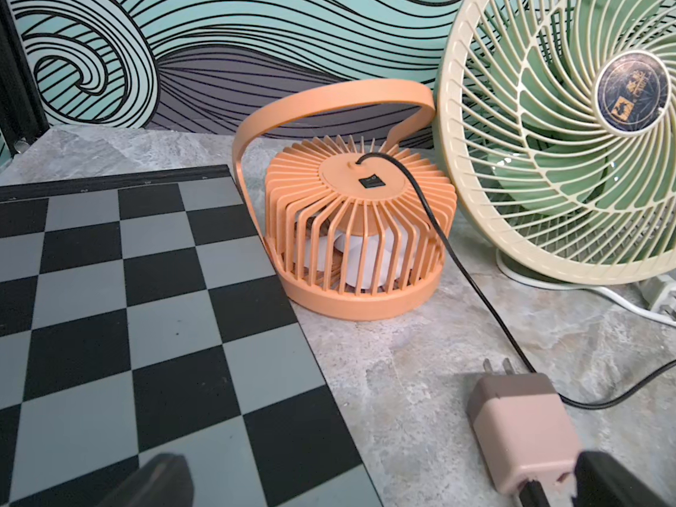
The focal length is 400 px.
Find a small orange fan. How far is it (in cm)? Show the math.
Pixel: (354, 247)
Edges: (322, 87), (377, 318)
Span in pixels = sqrt((377 - 322)**2 + (318 - 87)**2) = 237 px
Actual span ~ 12.9 cm
Depth = focal length * actual span / span in pixels = 400 * 12.9 / 237 = 21.8 cm
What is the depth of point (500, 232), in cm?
27.0
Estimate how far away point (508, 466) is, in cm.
17.3
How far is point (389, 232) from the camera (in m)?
0.230
